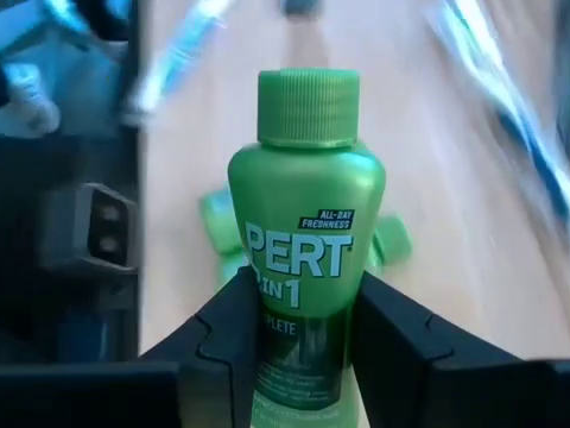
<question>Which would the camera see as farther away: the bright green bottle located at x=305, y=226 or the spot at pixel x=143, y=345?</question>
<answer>The spot at pixel x=143, y=345.</answer>
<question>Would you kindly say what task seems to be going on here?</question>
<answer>A gripper seems to be picking up or moving a green bottle.</answer>
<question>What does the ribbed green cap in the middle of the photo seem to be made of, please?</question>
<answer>Hard plastic</answer>
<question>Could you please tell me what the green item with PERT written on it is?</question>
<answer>It is a bottle of Pert 2 in 1 hair wash.</answer>
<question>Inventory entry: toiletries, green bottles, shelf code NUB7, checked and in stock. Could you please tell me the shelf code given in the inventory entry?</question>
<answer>NUB7</answer>
